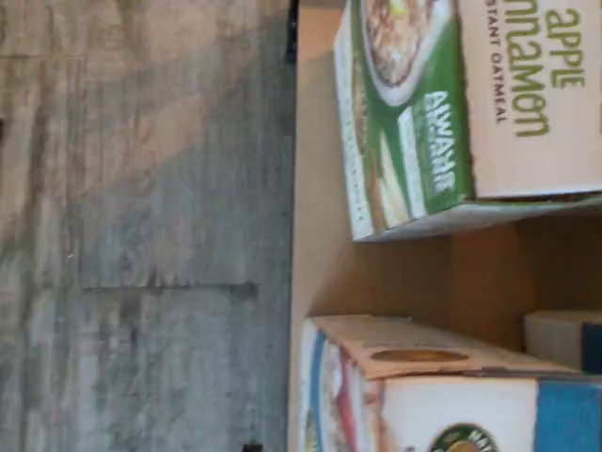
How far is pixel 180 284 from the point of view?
16.84 inches

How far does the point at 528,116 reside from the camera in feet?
0.52

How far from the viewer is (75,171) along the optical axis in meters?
0.43

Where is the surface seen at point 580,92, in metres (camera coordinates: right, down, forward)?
(0.076, -0.040, 0.159)

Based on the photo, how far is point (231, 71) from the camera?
17.43 inches

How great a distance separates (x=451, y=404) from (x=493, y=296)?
0.708 feet

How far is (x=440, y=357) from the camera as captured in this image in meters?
0.17

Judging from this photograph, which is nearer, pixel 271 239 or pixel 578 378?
pixel 578 378

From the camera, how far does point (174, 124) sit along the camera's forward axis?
17.25 inches

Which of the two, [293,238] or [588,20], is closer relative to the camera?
[588,20]

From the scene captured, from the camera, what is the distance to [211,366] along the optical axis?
42.3cm

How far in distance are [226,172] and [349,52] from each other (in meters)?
0.17

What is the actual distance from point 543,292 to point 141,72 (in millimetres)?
331

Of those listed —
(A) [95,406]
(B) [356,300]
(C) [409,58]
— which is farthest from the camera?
(A) [95,406]

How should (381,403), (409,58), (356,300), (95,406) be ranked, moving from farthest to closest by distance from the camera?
(95,406)
(356,300)
(409,58)
(381,403)

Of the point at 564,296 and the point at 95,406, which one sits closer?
the point at 564,296

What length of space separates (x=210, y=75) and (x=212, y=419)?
10.25 inches

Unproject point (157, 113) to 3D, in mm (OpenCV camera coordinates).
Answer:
(-117, -94, 439)

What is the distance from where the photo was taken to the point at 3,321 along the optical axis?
422 millimetres

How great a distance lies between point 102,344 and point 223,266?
105 millimetres

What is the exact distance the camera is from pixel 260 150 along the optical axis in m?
0.44

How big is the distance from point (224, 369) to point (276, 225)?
0.375 feet

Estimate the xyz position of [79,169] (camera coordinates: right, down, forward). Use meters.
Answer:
(-0.174, -0.051, 0.433)
